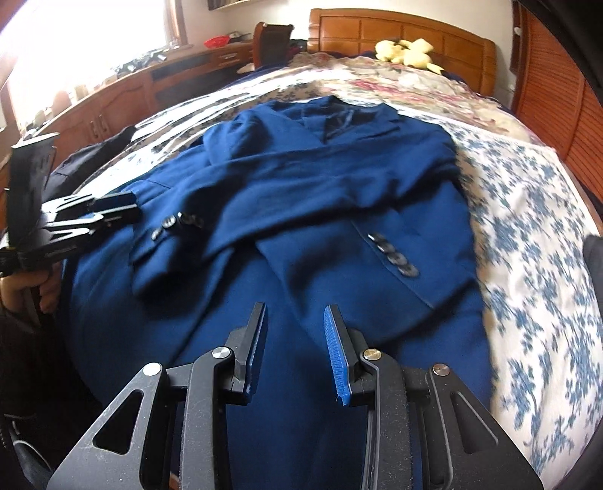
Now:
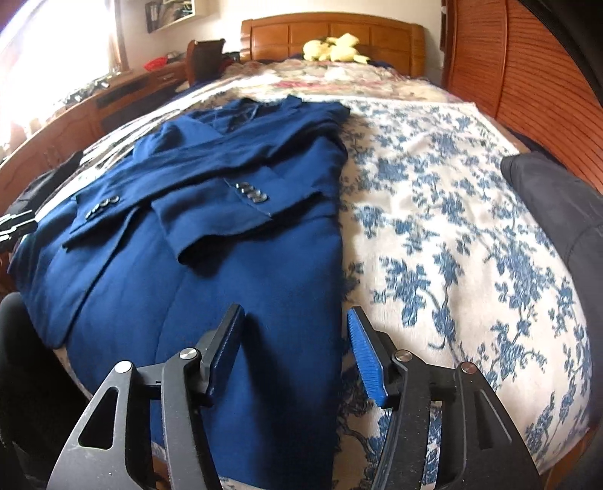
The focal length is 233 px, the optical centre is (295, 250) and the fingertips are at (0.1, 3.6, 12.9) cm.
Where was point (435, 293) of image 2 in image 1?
[536, 397]
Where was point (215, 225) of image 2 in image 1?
[369, 313]
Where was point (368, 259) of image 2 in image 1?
[501, 362]
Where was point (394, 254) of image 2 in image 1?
[516, 355]
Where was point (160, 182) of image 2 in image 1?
[263, 208]
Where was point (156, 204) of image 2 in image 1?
[269, 250]
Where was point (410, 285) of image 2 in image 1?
[523, 389]
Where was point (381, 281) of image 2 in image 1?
[508, 387]
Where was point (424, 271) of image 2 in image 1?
[532, 373]
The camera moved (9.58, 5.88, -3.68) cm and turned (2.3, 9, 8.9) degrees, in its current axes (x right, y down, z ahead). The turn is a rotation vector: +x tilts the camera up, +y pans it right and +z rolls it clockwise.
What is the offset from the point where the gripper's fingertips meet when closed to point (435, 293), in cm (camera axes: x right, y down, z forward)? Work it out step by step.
In image 1: (536, 397)
Lens distortion: too large to triangulate
Depth ≈ 13.5 cm
Right of the camera ≈ 9.5 cm
Down from the camera ≈ 3.0 cm
Offset = (right, down, depth) − fingertips = (9.5, 3.0, 13.5) − (0.1, 3.6, 12.9) = (9.4, -0.6, 0.6) cm
Would the fingertips close on that exact spot? no
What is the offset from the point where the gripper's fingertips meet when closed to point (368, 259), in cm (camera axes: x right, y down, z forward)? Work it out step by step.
In image 1: (501, 362)
Lens distortion: too large to triangulate
Depth ≈ 16.5 cm
Right of the camera = (x − centre x) × depth / focal length = (368 − 295) × 16.5 / 233 = 5.2 cm
Down from the camera = (y − centre y) × depth / focal length = (259 − 250) × 16.5 / 233 = 0.6 cm
Offset = (right, down, depth) − fingertips = (5.2, 0.6, 16.5) − (0.1, 3.6, 12.9) = (5.1, -3.0, 3.6) cm
Would the fingertips close on that exact spot? no
